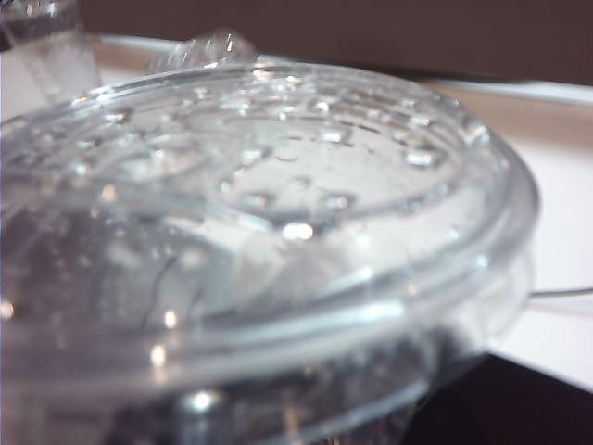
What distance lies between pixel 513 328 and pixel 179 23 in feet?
2.254

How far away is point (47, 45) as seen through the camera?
0.467 metres

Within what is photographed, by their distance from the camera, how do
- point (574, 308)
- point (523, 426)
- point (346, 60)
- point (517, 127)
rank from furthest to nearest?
point (346, 60) > point (517, 127) > point (574, 308) > point (523, 426)

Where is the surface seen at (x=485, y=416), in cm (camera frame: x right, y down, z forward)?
(8.7, 9.3, 20.1)

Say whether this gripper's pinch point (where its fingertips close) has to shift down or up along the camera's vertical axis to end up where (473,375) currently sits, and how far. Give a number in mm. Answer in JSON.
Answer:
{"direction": "down", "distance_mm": 42}

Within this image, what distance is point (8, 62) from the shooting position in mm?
883

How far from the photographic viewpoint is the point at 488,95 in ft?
1.603

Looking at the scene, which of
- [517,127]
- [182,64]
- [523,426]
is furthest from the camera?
[517,127]

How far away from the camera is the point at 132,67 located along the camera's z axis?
29.12 inches

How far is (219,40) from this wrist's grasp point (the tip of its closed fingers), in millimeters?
358

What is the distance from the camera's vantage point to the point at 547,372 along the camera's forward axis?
0.709 ft

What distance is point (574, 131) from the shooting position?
1.327 feet

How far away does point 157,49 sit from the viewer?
0.799m

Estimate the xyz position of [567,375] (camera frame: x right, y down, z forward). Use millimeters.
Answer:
(136, 79, 217)

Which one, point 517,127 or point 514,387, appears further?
point 517,127

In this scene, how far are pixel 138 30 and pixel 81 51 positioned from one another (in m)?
0.317

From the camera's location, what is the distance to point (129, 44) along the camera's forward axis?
2.746 feet

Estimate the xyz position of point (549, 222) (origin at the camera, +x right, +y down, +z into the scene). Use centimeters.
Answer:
(18.1, 0.1, 30.9)

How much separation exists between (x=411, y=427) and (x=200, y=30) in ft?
2.187

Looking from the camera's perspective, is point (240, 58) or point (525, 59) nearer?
point (240, 58)

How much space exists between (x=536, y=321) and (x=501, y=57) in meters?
0.312

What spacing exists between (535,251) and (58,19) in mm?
523

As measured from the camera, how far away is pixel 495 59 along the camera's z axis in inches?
17.65

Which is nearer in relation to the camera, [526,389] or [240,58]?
[526,389]

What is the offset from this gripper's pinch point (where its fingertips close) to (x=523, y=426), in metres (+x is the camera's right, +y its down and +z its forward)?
(0.111, 0.058, 0.100)

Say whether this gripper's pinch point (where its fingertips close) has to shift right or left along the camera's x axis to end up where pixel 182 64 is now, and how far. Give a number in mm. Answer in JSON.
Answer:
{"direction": "left", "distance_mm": 94}

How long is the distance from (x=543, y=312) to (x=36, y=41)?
54.0cm
